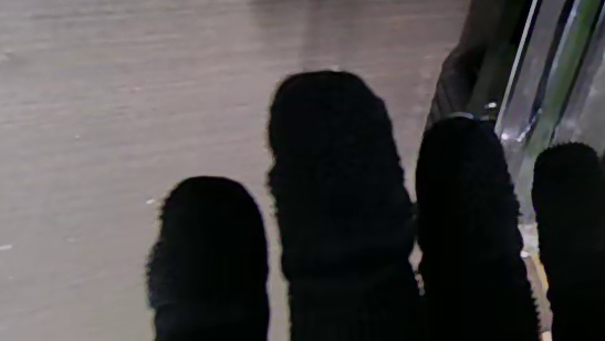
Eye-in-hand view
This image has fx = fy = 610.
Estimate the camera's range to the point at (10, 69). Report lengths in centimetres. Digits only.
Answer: 16.6
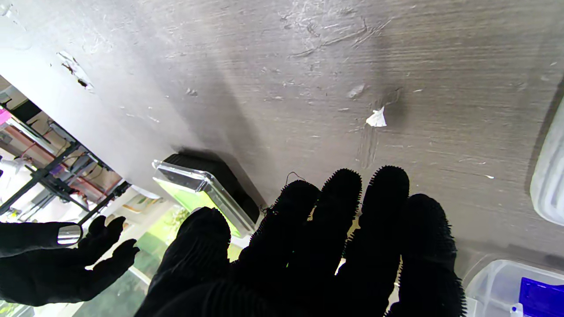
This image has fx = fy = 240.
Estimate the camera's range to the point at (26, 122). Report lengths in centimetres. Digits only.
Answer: 183.3
